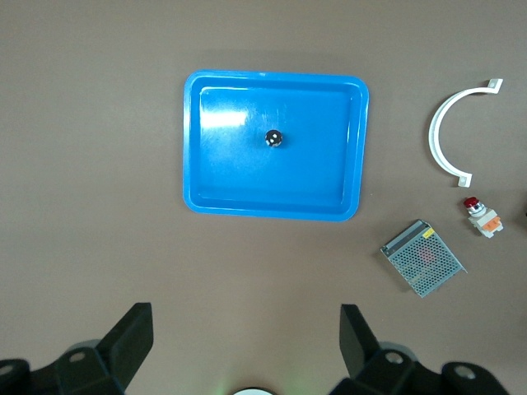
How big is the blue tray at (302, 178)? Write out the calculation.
Actual span ≈ 33.3 cm
Edges: (184, 140), (363, 149)
Span in pixels = √((363 − 184)² + (149 − 140)²) = 179 px
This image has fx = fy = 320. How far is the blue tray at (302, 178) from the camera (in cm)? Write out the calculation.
Distance = focal length × actual span / span in pixels = 320 × 33.3 / 179 = 59.5 cm
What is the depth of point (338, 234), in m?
0.64
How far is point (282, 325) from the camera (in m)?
0.68
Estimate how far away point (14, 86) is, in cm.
61.9
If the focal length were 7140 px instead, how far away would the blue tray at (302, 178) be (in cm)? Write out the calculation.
Distance = focal length × actual span / span in pixels = 7140 × 33.3 / 179 = 1328.3 cm
